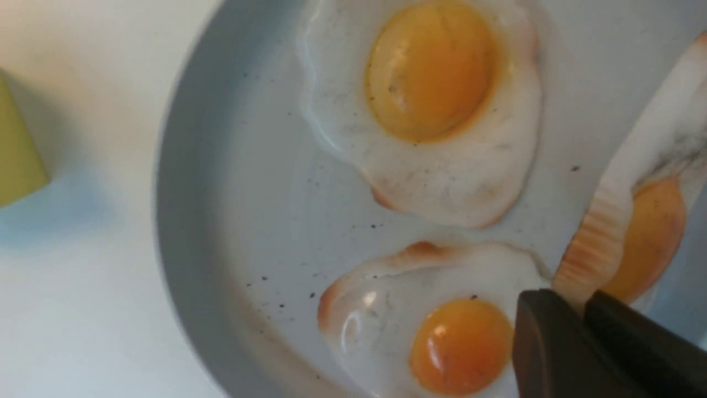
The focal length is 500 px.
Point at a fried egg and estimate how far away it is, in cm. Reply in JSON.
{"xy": [421, 101], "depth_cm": 15.1}
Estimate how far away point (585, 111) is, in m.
0.168
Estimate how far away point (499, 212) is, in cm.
17.2
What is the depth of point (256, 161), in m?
0.156
